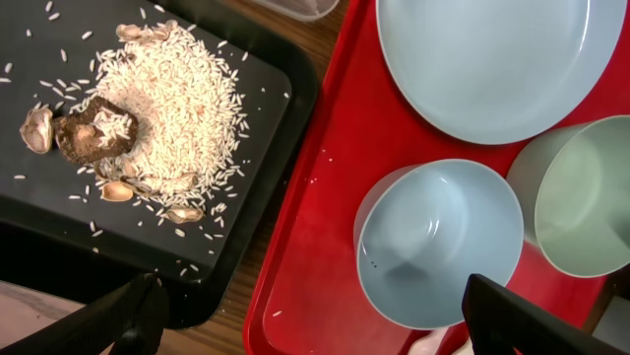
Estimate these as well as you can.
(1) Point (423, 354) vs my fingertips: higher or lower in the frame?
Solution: Lower
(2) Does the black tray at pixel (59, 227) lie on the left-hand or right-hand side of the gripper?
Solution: Left
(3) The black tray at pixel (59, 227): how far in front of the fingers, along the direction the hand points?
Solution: Approximately 0.101 m
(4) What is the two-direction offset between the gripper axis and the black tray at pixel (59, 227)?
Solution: 0.168 m left / 0.048 m down
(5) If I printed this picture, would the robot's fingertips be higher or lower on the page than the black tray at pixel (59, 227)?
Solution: Lower
